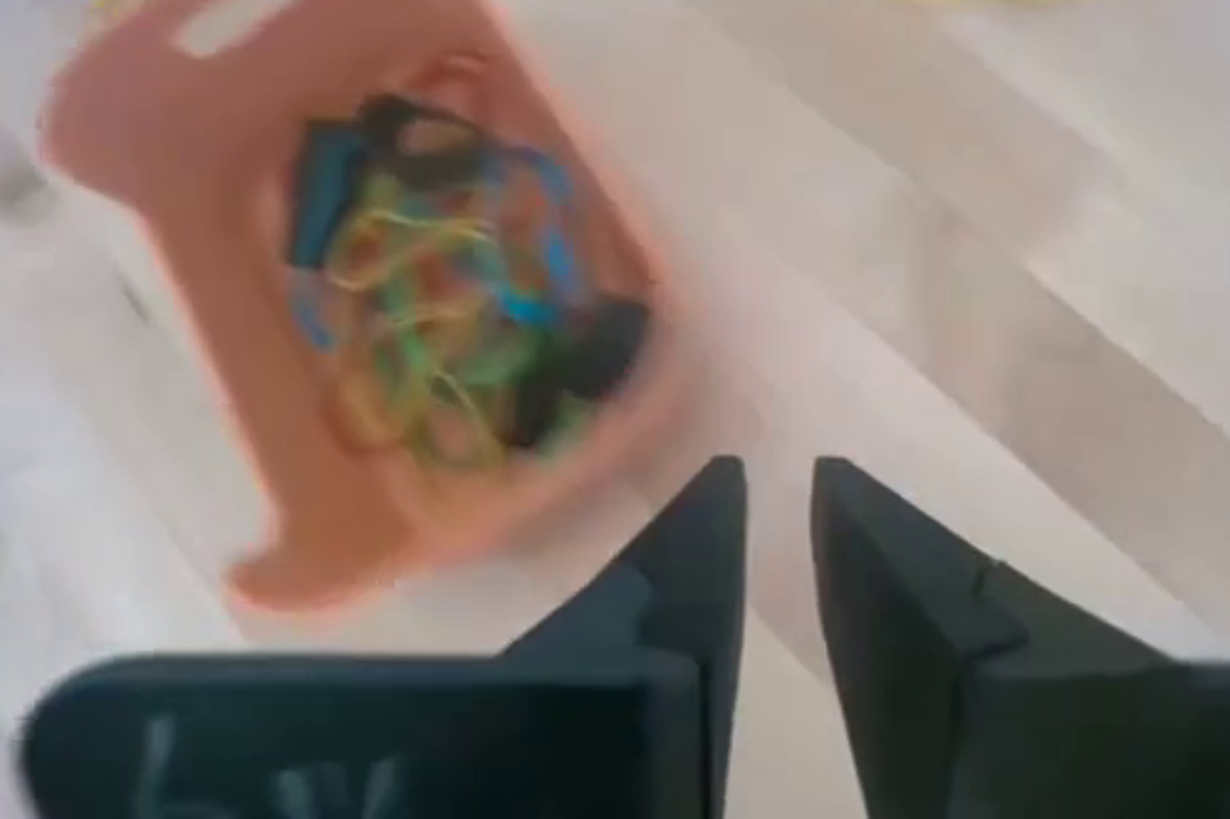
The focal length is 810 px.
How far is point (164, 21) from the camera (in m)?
0.25
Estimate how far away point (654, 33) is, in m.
0.30
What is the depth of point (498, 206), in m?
0.29
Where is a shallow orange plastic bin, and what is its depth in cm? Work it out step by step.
Pixel: (172, 124)
Edge pixels: (191, 316), (585, 148)
Apparent size = √((585 - 191)² + (316 - 148)²) = 428 px
Physical size ≈ 14.3 cm
Depth = focal length · physical size / apparent size = 810 · 14.3 / 428 = 27.1 cm
